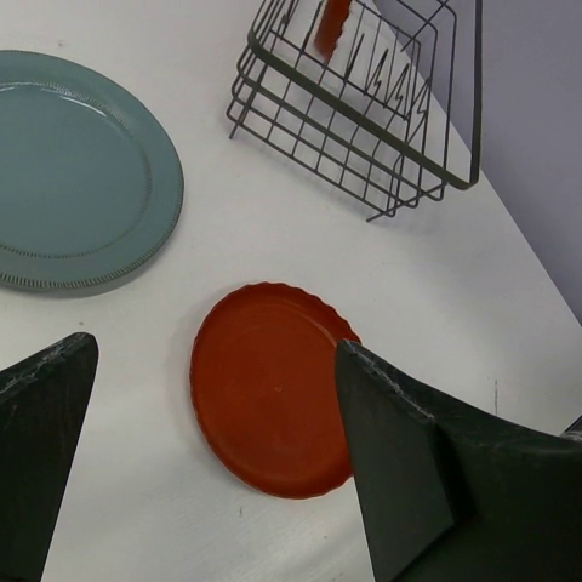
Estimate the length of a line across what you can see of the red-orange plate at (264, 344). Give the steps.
Physical size ≈ 17.0 cm
Edge pixels: (267, 493), (277, 284)
Apparent size = sqrt((277 - 267)^2 + (493 - 284)^2) = 209 px
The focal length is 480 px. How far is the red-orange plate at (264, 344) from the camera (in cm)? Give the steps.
Distance from the camera = focal length * physical size / apparent size = 480 * 17.0 / 209 = 39.0 cm
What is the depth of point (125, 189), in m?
0.397
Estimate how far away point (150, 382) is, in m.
0.351
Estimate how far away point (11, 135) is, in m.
0.374
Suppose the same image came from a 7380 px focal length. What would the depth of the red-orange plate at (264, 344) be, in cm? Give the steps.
Distance from the camera = focal length * physical size / apparent size = 7380 * 17.0 / 209 = 600.3 cm
